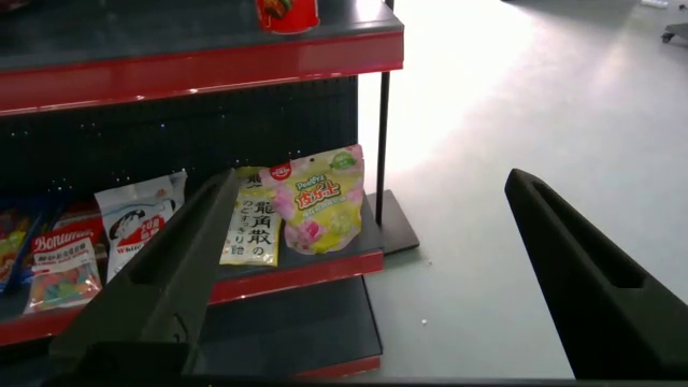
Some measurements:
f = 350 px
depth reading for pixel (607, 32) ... 255 centimeters
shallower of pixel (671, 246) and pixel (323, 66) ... pixel (323, 66)
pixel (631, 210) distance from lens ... 150 centimeters
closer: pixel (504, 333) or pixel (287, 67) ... pixel (287, 67)
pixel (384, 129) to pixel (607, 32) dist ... 254 centimeters
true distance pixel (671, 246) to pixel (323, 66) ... 166 centimeters
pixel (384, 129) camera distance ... 103 centimeters
